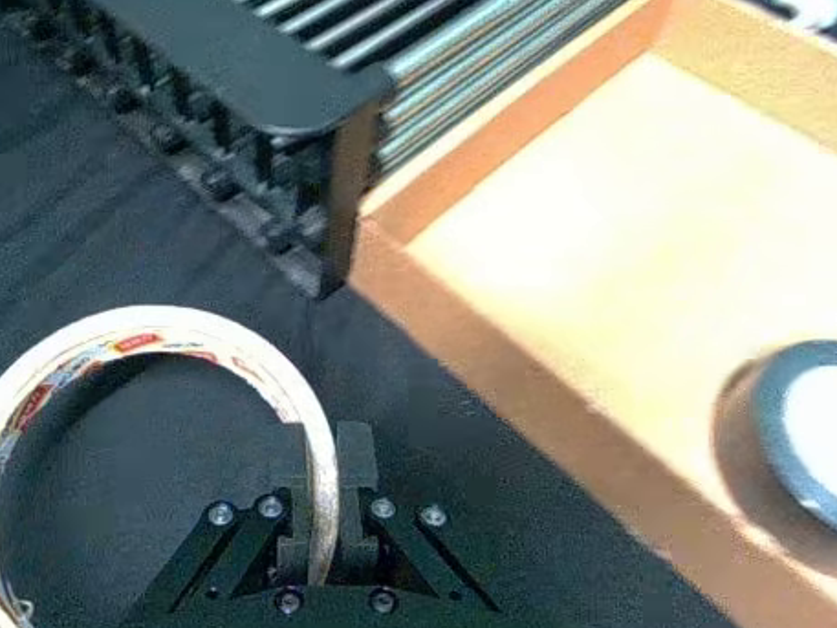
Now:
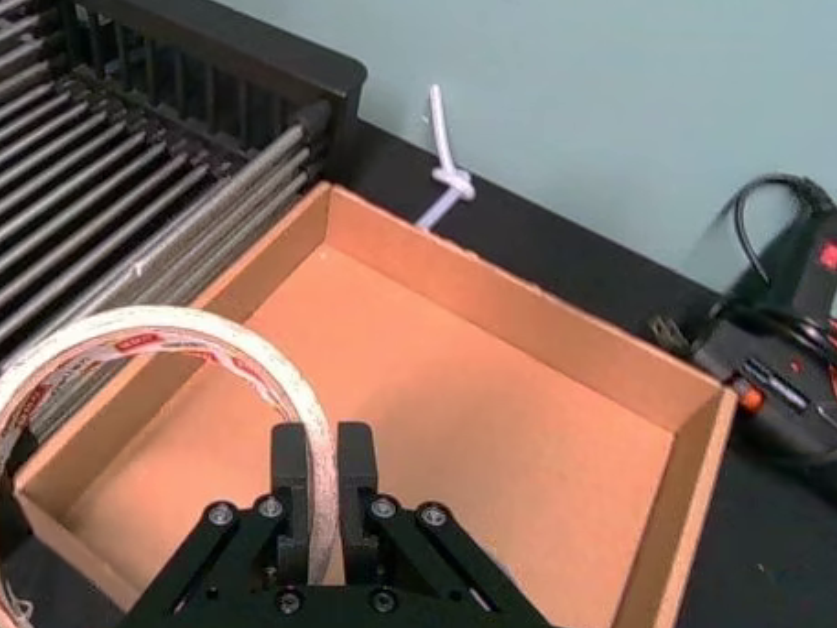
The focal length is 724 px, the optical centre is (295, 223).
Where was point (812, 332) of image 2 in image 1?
out of view
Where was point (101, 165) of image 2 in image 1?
out of view
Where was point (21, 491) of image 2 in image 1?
[366, 217]
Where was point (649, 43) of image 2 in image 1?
out of view
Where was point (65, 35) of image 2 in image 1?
out of view
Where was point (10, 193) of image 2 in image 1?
out of view
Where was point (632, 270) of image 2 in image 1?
out of view
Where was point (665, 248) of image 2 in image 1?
out of view
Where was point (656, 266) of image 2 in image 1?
out of view
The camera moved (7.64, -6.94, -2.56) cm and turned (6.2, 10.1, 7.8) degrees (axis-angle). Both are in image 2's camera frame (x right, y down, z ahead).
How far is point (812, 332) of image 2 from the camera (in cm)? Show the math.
Match in image 1: out of view, so can't triangulate
Depth by eye ~ 30.1 cm
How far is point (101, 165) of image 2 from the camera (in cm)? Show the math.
Match in image 1: out of view, so can't triangulate
Depth by eye ~ 40.3 cm
